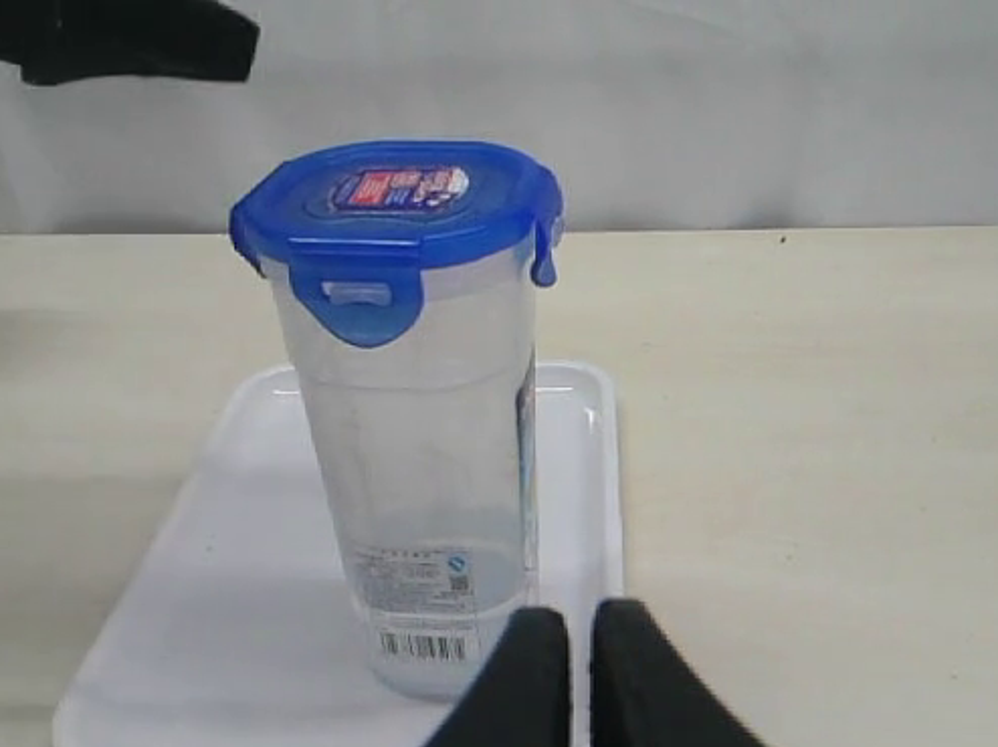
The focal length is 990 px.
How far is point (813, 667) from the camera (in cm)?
36.4
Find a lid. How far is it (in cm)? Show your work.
Position in the image: (376, 212)
Endpoints: (290, 269), (552, 175)
Apparent span = √((552 - 290)² + (269 - 175)²) = 278 px
Actual span ≈ 7.5 cm
Depth = focal length × actual span / apparent span = 990 × 7.5 / 278 = 26.7 cm
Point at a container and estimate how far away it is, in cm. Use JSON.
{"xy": [401, 251], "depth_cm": 23.3}
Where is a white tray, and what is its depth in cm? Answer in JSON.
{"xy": [225, 677], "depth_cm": 37.1}
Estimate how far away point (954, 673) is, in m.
0.36
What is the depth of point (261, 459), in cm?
48.4
